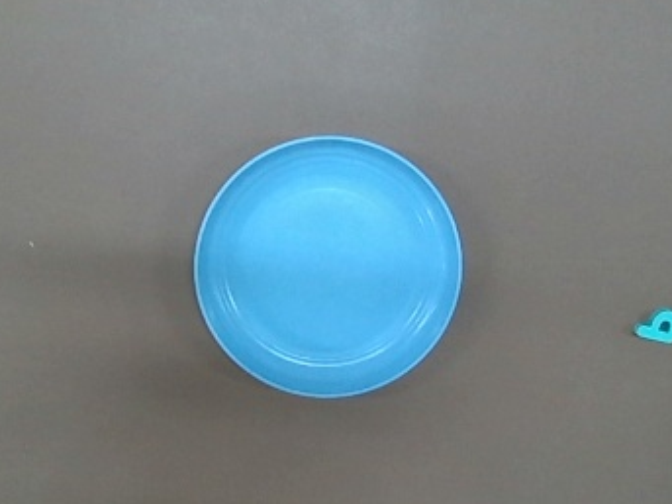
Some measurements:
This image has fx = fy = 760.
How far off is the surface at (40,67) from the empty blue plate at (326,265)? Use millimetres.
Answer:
256 mm.
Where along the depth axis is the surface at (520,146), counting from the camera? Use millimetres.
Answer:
580 mm.
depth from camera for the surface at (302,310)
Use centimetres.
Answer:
58.1 cm.
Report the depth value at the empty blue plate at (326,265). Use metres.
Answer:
0.576 m.
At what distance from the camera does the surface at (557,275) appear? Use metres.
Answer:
0.600 m.
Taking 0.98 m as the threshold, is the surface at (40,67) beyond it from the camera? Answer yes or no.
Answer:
No.
